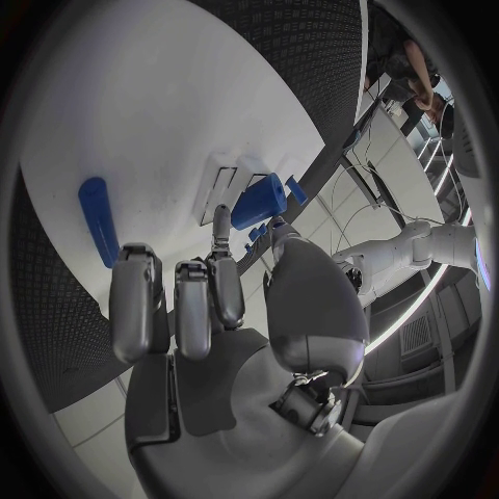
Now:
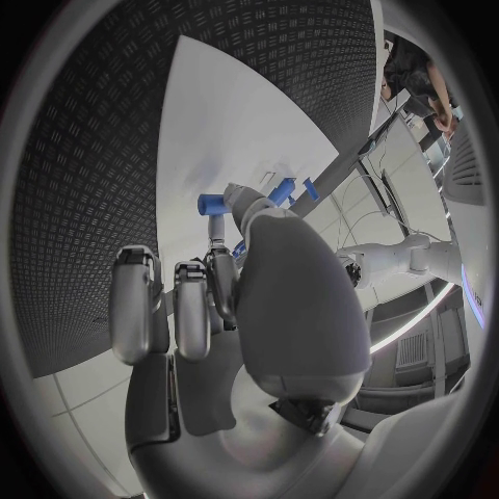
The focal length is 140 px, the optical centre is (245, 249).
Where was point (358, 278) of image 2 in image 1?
[359, 284]
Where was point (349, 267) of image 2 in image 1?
[349, 274]
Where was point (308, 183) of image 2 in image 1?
[292, 183]
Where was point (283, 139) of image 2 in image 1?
[243, 114]
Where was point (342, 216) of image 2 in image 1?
[331, 216]
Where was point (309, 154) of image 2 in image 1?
[289, 142]
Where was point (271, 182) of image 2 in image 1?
[235, 184]
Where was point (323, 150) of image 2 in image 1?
[307, 137]
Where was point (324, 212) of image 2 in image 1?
[312, 215]
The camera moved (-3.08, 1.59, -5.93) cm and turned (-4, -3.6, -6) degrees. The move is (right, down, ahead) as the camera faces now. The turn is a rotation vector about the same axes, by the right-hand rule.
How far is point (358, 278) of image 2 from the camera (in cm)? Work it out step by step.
Match in image 1: (359, 284)
Lens distortion: too large to triangulate
Depth by eye ≈ 32.9 cm
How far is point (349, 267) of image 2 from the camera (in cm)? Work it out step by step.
Match in image 1: (349, 274)
Lens distortion: too large to triangulate
Depth by eye ≈ 33.2 cm
